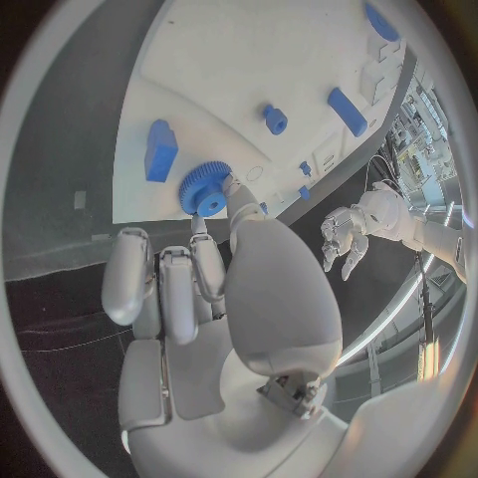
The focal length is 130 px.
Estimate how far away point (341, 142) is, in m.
0.171
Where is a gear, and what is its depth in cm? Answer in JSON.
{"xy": [203, 190], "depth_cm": 11.5}
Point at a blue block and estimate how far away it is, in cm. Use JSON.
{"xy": [159, 149], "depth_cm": 5.4}
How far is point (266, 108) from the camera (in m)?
0.072
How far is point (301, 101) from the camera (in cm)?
7.5
